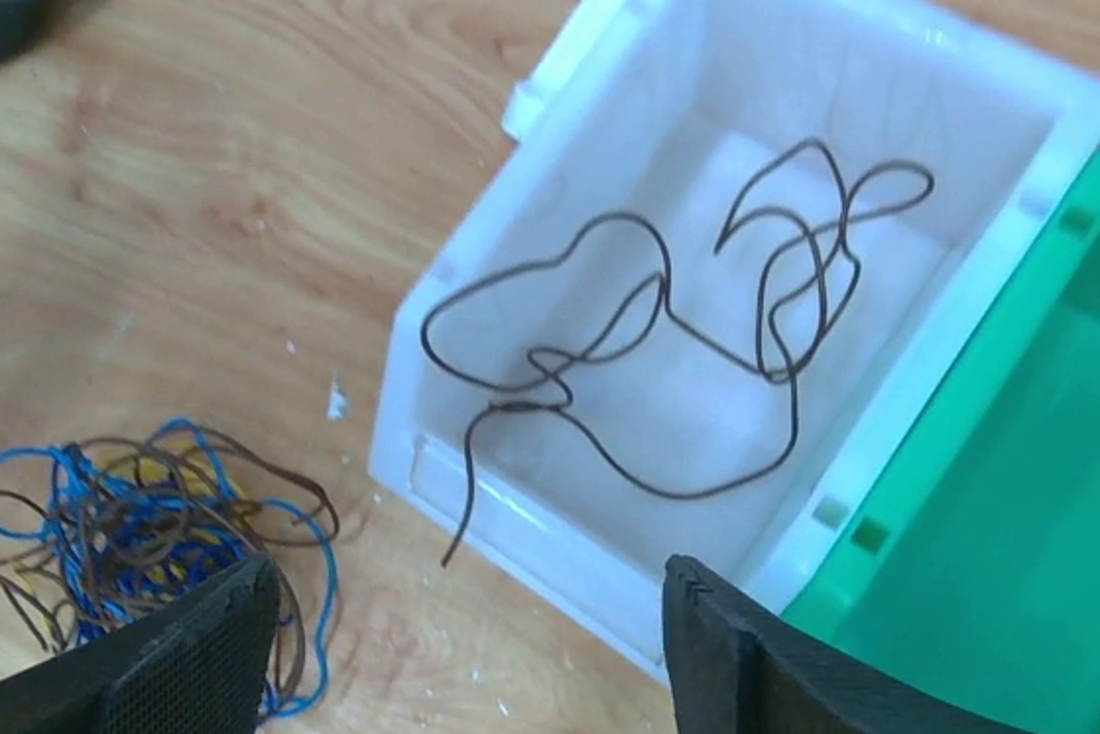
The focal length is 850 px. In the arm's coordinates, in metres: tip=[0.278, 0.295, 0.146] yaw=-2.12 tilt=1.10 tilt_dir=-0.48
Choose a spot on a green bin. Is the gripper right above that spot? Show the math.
Green bin: at (1085, 571)
Where the gripper would land: (548, 618)
Gap right in the image ≈ 0.161 m
Gap up in the image ≈ 0.012 m
Image right, in the arm's axes = (cos(yaw), sin(yaw)) = (cos(-2.12), sin(-2.12)) = (-0.522, -0.853)
Image up, in the arm's axes = (-sin(yaw), cos(yaw)) = (0.853, -0.522)
Move = gap right * image right + gap up * image up = 0.161 * (-0.522, -0.853) + 0.012 * (0.853, -0.522) = (-0.074, -0.144) m
New position = tip + move = (0.278, 0.295) + (-0.074, -0.144) = (0.204, 0.151) m
Length of the move = sqrt((-0.074)^2 + (-0.144)^2) = 0.162 m
Lined up (within 0.02 m)? 0.162 >= 0.02, so no
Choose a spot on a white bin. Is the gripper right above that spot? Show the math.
White bin: at (677, 87)
Where the gripper would land: (548, 618)
Gap right in the image ≈ 0.047 m
Gap up in the image ≈ 0.162 m
Image right, in the arm's axes = (cos(yaw), sin(yaw)) = (cos(-2.12), sin(-2.12)) = (-0.522, -0.853)
Image up, in the arm's axes = (-sin(yaw), cos(yaw)) = (0.853, -0.522)
Move = gap right * image right + gap up * image up = 0.047 * (-0.522, -0.853) + 0.162 * (0.853, -0.522) = (0.114, -0.125) m
New position = tip + move = (0.278, 0.295) + (0.114, -0.125) = (0.392, 0.170) m
Length of the move = sqrt(0.114^2 + (-0.125)^2) = 0.169 m
Lined up (within 0.02 m)? 0.169 >= 0.02, so no
